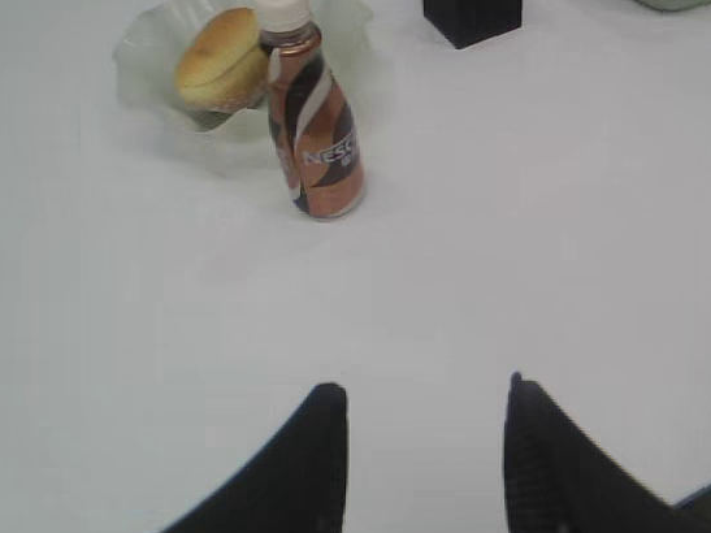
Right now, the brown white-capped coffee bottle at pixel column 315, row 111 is 12.6 inches from the gripper tips.
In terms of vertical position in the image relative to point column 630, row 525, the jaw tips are further up.
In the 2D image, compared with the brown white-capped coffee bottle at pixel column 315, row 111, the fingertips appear lower.
